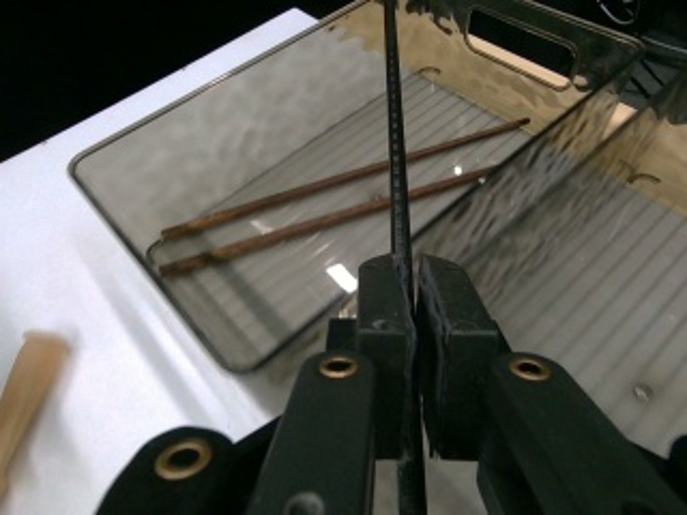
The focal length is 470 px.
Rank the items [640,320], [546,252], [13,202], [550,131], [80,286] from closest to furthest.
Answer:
[550,131] < [640,320] < [546,252] < [80,286] < [13,202]

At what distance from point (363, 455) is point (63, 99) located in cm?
49.8

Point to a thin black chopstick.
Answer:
(396,162)

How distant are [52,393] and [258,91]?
20.0 cm

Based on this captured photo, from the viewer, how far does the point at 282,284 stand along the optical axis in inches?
10.41

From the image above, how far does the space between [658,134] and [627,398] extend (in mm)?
150

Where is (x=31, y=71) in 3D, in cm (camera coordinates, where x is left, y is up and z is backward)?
(27.4, 16.4, -41.8)

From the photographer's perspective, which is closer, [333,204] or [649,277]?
[649,277]

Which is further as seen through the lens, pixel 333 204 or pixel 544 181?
pixel 333 204

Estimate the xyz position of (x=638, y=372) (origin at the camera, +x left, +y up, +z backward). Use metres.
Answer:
(-0.138, -0.054, -0.212)

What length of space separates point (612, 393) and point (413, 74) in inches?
10.49

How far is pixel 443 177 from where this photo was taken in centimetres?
29.7

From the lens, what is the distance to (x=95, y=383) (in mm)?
246

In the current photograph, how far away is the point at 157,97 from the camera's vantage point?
38.7 centimetres

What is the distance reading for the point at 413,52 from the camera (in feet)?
1.161

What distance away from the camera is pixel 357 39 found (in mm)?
307

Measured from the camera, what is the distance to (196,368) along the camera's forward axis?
0.243 meters

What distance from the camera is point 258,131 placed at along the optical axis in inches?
11.68
